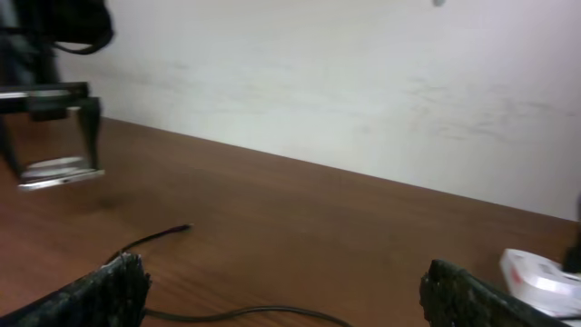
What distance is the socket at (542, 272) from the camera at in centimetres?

Close to 30.6cm.

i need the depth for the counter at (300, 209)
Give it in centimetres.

Maybe 49.3cm.

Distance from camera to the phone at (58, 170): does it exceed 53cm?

No

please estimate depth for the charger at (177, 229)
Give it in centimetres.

41.3cm.

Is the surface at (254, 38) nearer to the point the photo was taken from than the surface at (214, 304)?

No

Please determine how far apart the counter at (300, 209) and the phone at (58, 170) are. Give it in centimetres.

Roughly 33.3cm.

